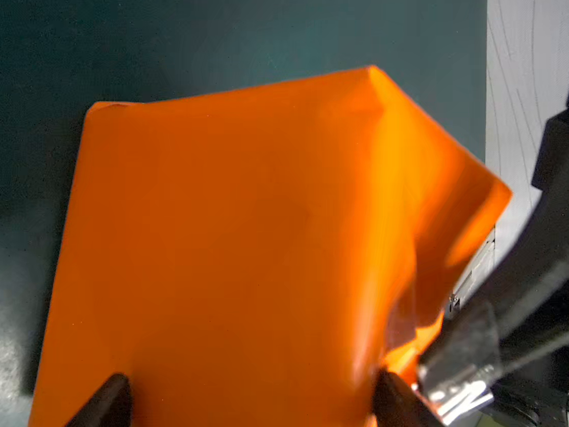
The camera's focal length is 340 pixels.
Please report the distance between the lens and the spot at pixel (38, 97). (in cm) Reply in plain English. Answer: The distance from the camera to the spot at pixel (38, 97) is 13.0 centimeters.
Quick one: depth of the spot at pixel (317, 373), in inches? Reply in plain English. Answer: In camera coordinates, the spot at pixel (317, 373) has a depth of 3.1 inches.
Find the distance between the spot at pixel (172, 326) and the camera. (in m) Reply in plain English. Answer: The spot at pixel (172, 326) appears at a camera distance of 0.098 meters.
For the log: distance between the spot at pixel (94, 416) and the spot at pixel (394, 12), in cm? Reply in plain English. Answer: The real-world distance between the spot at pixel (94, 416) and the spot at pixel (394, 12) is approximately 35.0 centimeters.
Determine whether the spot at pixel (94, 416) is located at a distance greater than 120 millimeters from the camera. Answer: nope
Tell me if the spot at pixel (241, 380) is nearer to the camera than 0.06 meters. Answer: nope
